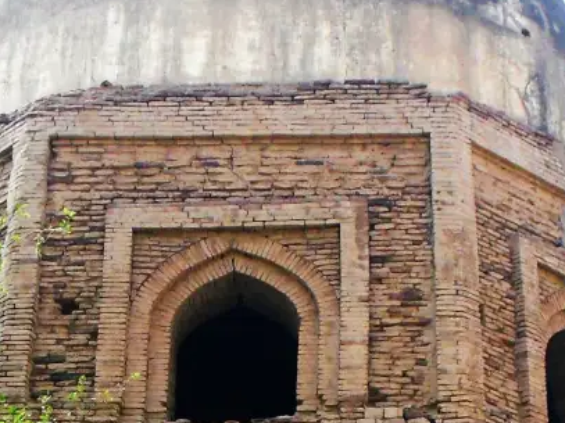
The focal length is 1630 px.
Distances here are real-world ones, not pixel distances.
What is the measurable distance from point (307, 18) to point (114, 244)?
2221 mm

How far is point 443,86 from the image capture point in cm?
1116

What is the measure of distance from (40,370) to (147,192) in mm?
1378

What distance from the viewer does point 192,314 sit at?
34.3ft

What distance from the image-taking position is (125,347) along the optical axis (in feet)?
32.3

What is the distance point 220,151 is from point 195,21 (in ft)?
3.78

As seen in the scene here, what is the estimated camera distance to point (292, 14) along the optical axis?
11.2m

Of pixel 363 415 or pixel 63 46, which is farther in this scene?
pixel 63 46

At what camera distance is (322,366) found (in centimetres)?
976

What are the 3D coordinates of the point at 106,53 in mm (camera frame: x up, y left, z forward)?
(1087, 1211, 11183)

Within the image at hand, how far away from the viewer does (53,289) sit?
33.0 feet

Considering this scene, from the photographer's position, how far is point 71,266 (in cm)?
1013

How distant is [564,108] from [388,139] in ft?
6.21

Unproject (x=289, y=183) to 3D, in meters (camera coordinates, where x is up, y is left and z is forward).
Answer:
(0.18, -0.04, 10.39)

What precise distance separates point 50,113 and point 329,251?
6.90 ft

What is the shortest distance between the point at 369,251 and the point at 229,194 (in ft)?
3.22

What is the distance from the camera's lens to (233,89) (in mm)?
10772

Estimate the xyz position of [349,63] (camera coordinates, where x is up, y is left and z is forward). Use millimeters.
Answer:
(1010, -453, 11083)

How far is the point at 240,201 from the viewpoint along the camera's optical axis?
1030cm
